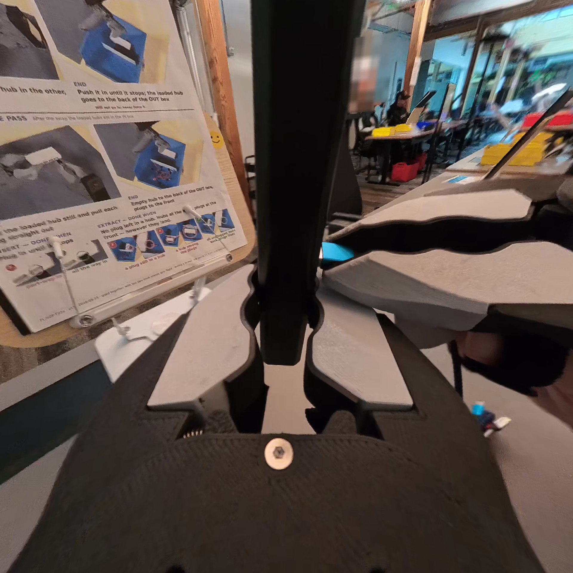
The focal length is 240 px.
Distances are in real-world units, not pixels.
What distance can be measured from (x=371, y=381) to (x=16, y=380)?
0.55 m

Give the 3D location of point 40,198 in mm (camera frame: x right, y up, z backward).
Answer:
(-254, 91, -249)

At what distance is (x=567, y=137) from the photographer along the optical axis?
160.4cm

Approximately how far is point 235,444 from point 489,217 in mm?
124

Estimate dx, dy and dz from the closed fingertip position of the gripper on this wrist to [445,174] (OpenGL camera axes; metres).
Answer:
(1.006, 0.703, -1.380)

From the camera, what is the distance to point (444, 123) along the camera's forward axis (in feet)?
13.74

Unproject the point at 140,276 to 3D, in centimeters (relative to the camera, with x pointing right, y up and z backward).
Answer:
(-18.5, 1.2, -30.5)

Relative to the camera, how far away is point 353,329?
0.281 feet

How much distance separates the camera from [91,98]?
0.27 metres

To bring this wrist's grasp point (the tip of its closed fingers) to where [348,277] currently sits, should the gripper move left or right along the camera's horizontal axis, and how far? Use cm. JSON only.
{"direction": "right", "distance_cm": 2.5}

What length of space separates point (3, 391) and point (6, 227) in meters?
0.29

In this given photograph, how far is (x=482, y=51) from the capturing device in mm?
4764

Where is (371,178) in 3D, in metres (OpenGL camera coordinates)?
(1.629, 2.089, -4.628)

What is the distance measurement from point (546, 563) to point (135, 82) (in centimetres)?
61.9

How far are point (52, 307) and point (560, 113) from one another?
4384mm

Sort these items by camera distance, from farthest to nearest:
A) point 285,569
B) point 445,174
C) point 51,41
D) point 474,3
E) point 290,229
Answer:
point 474,3 → point 445,174 → point 51,41 → point 290,229 → point 285,569

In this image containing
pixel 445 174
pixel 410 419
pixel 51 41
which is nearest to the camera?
pixel 410 419

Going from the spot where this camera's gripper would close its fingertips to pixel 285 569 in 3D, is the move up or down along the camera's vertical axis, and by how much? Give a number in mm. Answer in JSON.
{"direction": "down", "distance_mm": 53}

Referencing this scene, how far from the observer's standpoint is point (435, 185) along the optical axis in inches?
51.32

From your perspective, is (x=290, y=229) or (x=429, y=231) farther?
(x=429, y=231)

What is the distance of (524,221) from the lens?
97 millimetres

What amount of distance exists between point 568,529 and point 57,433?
1.780 ft

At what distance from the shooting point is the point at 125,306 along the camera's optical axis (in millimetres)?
287

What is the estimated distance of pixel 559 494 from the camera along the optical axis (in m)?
0.23

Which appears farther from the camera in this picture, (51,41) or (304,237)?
(51,41)

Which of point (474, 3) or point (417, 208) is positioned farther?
point (474, 3)

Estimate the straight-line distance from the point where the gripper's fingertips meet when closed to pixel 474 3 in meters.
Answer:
7.12
